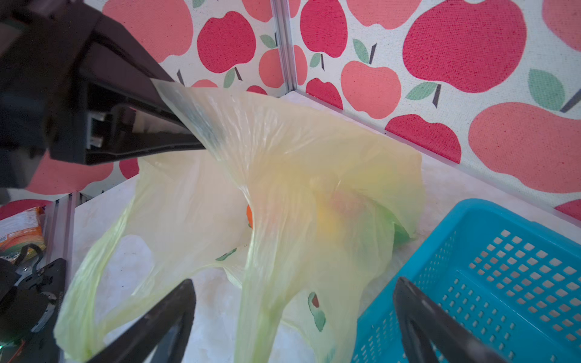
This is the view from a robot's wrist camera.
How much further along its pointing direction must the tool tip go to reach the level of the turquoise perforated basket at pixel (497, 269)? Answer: 11.6 cm along the approach axis.
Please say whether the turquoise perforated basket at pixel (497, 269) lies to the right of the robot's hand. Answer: Yes.
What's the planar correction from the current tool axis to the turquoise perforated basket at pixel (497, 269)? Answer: It's 26.2 cm right and 13.3 cm down in the gripper's frame.
